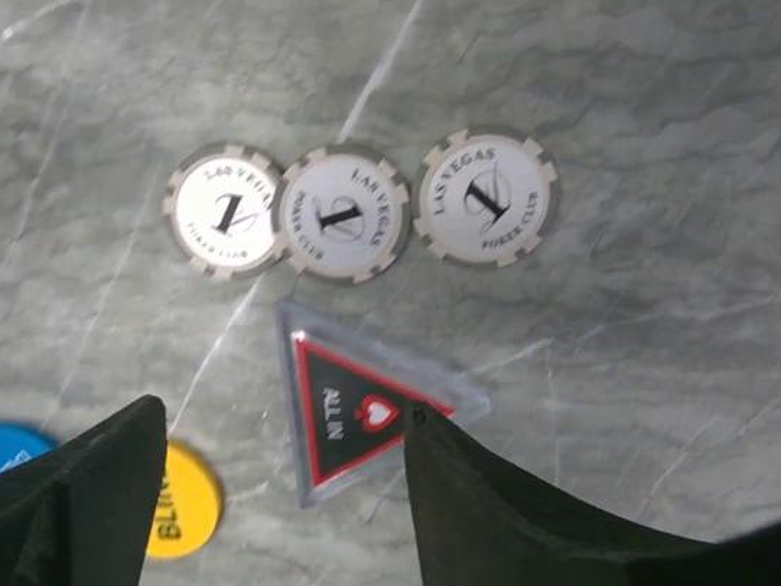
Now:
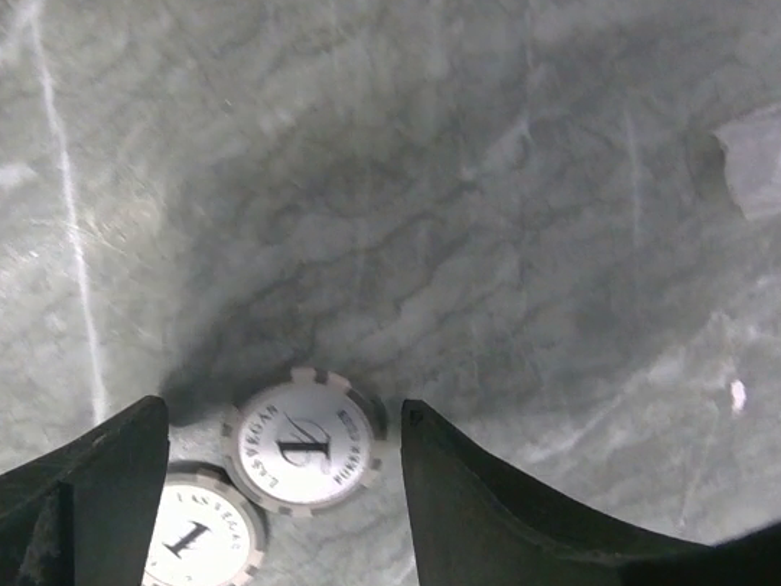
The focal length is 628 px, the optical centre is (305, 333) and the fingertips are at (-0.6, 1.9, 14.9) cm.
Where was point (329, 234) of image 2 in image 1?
[655, 32]
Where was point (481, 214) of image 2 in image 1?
[778, 82]
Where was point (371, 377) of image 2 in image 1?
[603, 173]
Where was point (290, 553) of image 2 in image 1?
[436, 292]
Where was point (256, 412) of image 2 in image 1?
[477, 147]
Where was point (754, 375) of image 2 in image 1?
out of view
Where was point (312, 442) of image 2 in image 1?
[495, 205]
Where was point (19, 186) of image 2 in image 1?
out of view
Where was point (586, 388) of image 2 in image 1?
[752, 276]
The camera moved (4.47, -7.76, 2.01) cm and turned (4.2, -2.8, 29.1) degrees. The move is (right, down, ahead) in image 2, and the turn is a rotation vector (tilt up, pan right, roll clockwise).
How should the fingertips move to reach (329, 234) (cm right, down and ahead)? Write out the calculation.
Match in image 1: (655, 32)
Lens distortion: small
With the camera's turn undone = (655, 32) rotated by (-4.2, 2.8, -29.1) degrees = (502, -56)
Parallax in y = -56 − 234 = -290 px
Pixels from centre = -56 − 333 = -389 px
Depth = (focal length × move down − pixels from centre × move ahead) ÷ parallax = (628 × (-7.76) − (-389) × 2.01) ÷ (-290) = (-4873.28 − (-781.89)) ÷ (-290) = -4091.39 ÷ (-290) = 14.1 cm
Right of the camera = (x − centre x) × depth ÷ focal length = (329 − 305) × 14.1 ÷ 628 = 0.5 cm
Down from the camera = (y − centre y) × depth ÷ focal length = (234 − 333) × 14.1 ÷ 628 = -2.2 cm
From the fingertips = (right, down, depth) − fingertips = (0.5, -2.2, 14.1) − (-0.6, 1.9, 14.9) = (1.1, -4.1, -0.8) cm
Would closing now pinch that exact spot? no
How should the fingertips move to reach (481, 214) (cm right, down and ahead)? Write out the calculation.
Match in image 1: (778, 82)
Lens distortion: small
With the camera's turn undone = (778, 82) rotated by (-4.2, 2.8, -29.1) degrees = (635, -77)
Parallax in y = -77 − 214 = -291 px
Pixels from centre = -77 − 333 = -410 px
Depth = (focal length × move down − pixels from centre × move ahead) ÷ parallax = (628 × (-7.76) − (-410) × 2.01) ÷ (-291) = (-4873.28 − (-824.1)) ÷ (-291) = -4049.18 ÷ (-291) = 13.9 cm
Right of the camera = (x − centre x) × depth ÷ focal length = (481 − 305) × 13.9 ÷ 628 = 3.9 cm
Down from the camera = (y − centre y) × depth ÷ focal length = (214 − 333) × 13.9 ÷ 628 = -2.6 cm
From the fingertips = (right, down, depth) − fingertips = (3.9, -2.6, 13.9) − (-0.6, 1.9, 14.9) = (4.5, -4.5, -1.0) cm
Would closing now pinch that exact spot? no
